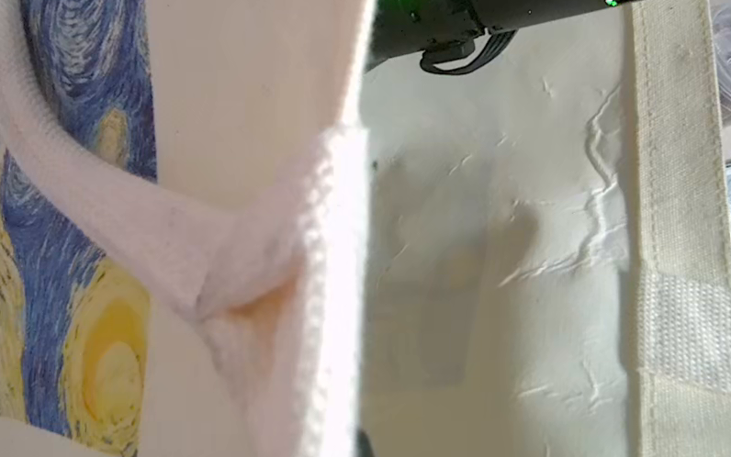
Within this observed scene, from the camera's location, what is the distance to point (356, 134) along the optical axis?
0.276ft

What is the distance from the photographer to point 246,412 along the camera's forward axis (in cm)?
8.2

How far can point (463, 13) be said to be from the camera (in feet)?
0.67

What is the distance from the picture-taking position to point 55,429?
0.621 feet
